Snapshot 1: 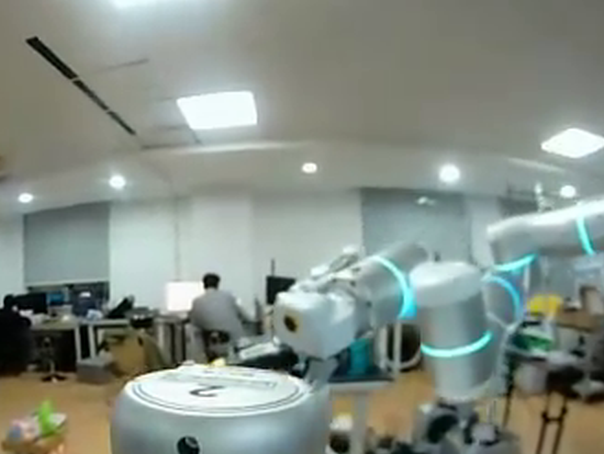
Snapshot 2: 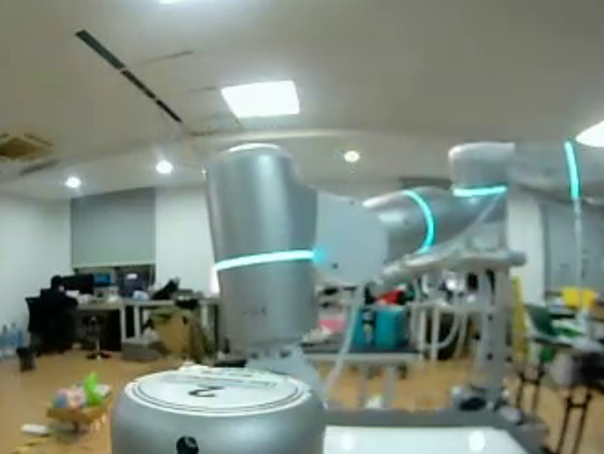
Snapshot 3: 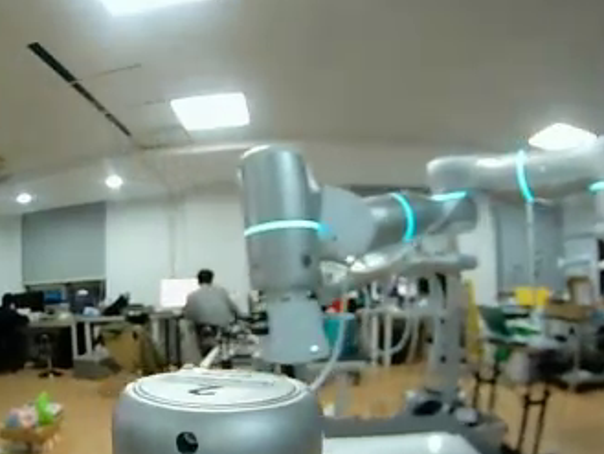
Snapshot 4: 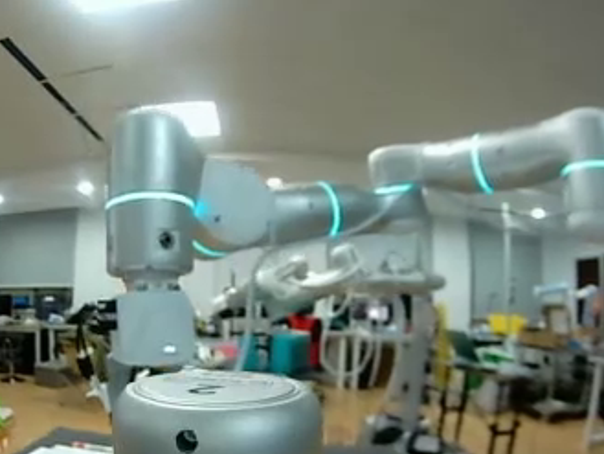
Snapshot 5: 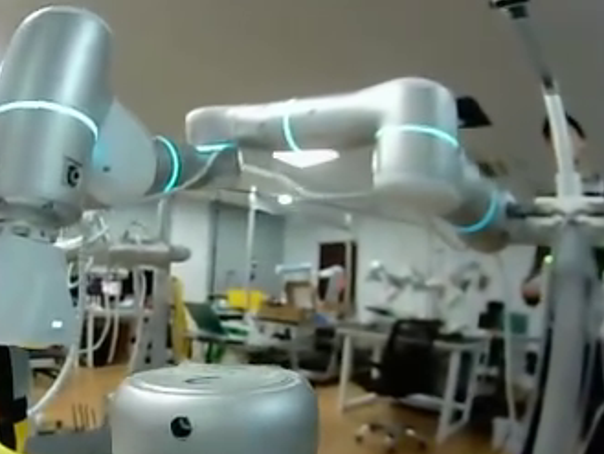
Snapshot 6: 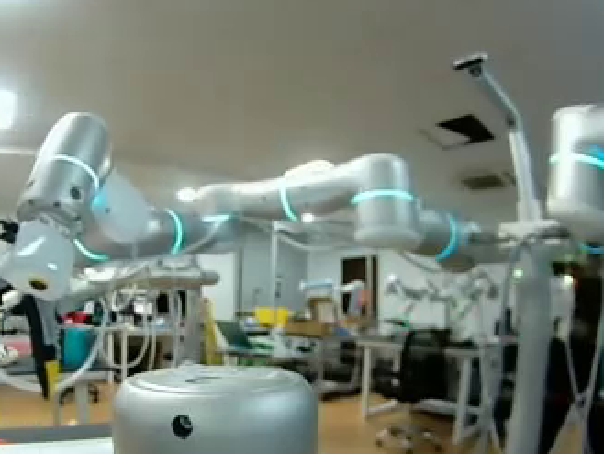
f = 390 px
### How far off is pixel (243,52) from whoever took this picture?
That's 2.39 meters.

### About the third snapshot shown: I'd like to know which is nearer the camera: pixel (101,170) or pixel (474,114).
Going with pixel (474,114).

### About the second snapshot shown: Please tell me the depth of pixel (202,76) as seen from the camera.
I'd estimate 2.87 meters.

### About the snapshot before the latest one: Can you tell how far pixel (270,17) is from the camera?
2.16 meters from the camera.

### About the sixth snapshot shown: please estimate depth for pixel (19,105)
2.48 meters.

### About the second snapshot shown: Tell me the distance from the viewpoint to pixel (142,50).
Approximately 2.36 meters.

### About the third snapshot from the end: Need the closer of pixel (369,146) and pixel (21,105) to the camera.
Should be pixel (21,105).

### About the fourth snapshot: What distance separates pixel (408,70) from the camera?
Estimated at 2.57 meters.

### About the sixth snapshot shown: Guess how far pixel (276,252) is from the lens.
It's roughly 5.31 meters from the lens.

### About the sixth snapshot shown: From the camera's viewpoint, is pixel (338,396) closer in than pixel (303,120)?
No.

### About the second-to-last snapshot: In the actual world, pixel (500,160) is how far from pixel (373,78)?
I get 1.98 meters.

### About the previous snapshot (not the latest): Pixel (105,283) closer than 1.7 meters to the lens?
No.

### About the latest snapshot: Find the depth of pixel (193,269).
Roughly 2.15 meters.

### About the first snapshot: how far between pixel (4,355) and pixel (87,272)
About 1.69 meters.

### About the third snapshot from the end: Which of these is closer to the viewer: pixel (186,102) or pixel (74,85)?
Should be pixel (74,85).

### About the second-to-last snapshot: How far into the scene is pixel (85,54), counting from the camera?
I'd estimate 0.26 meters.

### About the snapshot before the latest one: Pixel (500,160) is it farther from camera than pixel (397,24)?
Yes.

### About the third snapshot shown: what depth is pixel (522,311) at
Roughly 4.27 meters from the viewpoint.

